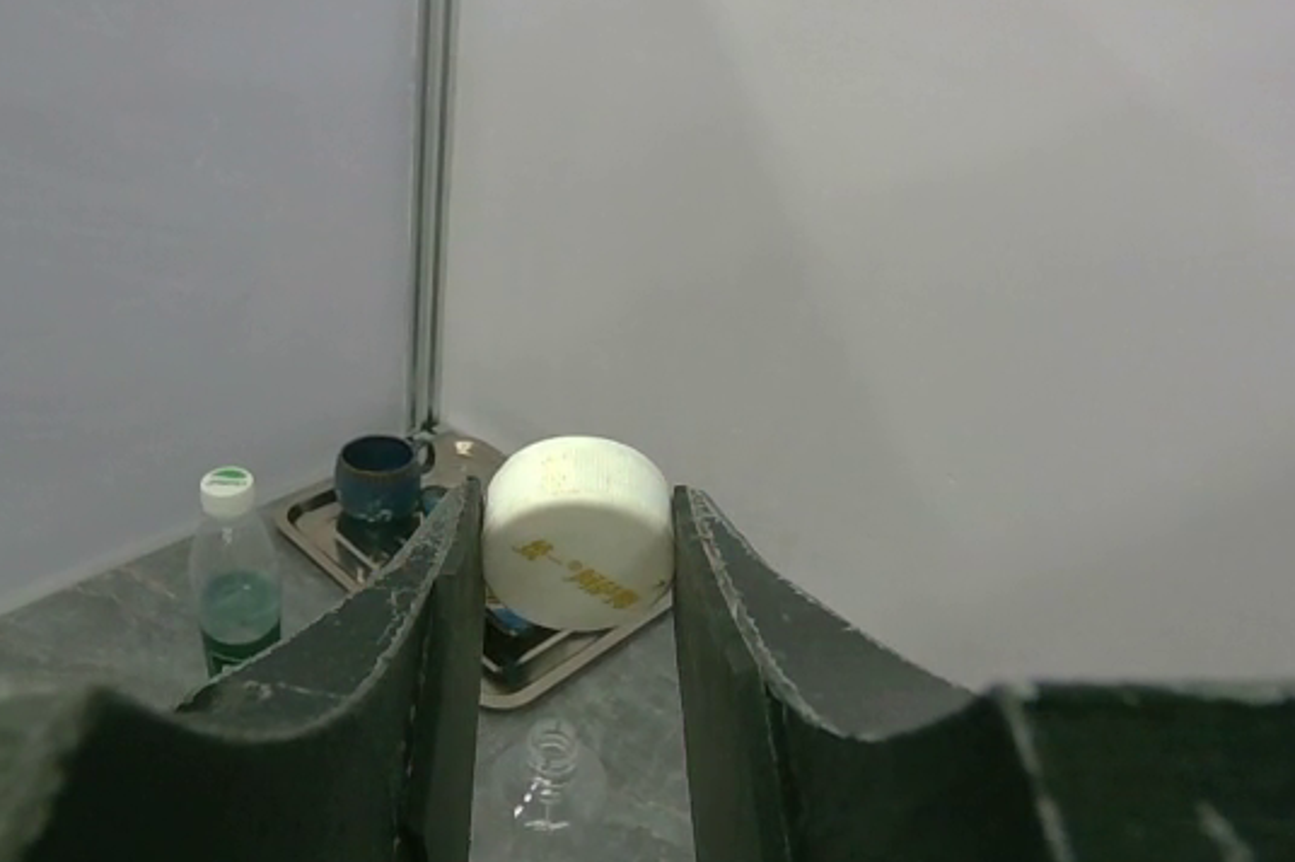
Question: If a point cloud filter discards everything beyond a cutoff distance, which of the white bottle cap at (576, 532) or the dark blue cup at (382, 467) could survive while the other is cut?
Answer: The white bottle cap.

Question: If a background remover erased everything farther away than the nearer of the dark blue cup at (382, 467) and the white bottle cap at (576, 532), would the dark blue cup at (382, 467) be erased?
Answer: Yes.

Question: To tow the dark blue cup at (382, 467) toward the nearer side edge of the picture, do you pull it right?
Answer: No.

Question: Which half, bottom or top, does the dark blue cup at (382, 467) occupy after the frame is given a three-quarter turn clockwise?
Answer: Bottom.

